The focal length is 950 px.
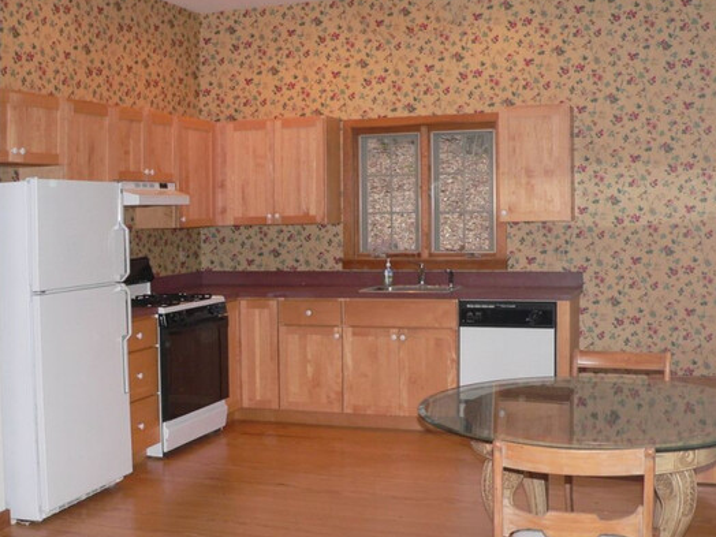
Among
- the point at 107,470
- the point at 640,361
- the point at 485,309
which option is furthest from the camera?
the point at 485,309

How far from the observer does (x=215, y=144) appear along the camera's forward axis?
6.68 m

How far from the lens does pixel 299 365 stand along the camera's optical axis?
6168 millimetres

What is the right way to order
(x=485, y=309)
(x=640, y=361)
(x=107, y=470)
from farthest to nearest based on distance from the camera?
(x=485, y=309), (x=107, y=470), (x=640, y=361)

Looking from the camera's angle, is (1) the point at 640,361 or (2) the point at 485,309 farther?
(2) the point at 485,309

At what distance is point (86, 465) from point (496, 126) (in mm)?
3517

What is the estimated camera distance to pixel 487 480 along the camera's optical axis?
10.3ft

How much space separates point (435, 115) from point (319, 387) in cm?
202

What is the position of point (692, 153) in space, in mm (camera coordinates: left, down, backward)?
(-2142, -736, -6122)

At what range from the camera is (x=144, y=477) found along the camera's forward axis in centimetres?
507

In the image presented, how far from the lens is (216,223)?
6683 millimetres

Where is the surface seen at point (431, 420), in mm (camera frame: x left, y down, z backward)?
(-236, 490, -3071)

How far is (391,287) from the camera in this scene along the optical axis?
6.60 metres

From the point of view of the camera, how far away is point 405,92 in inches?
261

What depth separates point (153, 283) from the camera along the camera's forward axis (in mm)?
6439

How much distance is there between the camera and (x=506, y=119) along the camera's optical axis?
20.3 ft

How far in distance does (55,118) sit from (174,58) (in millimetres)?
1944

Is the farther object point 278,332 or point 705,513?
point 278,332

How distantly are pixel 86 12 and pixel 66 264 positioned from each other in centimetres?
213

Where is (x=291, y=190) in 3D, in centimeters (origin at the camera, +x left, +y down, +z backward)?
(45, -53, -655)

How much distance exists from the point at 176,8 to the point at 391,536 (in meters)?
4.32

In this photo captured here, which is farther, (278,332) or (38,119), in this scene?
(278,332)

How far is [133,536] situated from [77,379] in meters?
0.84
